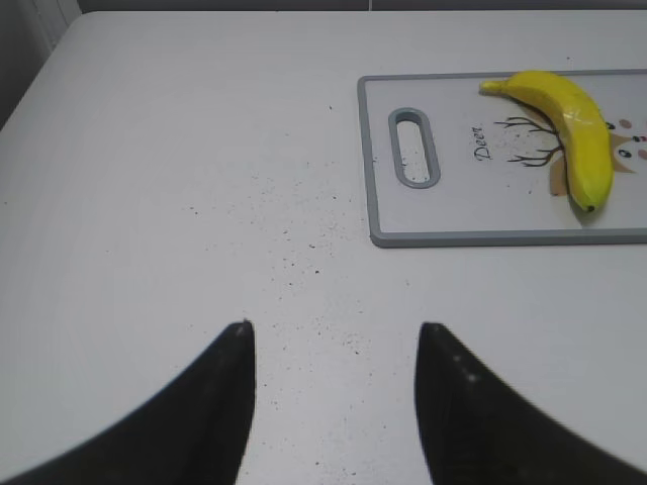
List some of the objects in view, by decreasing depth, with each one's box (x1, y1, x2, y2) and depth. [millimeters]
1. yellow banana: [480, 71, 614, 212]; 436 mm
2. white gray cutting board: [358, 71, 647, 248]; 432 mm

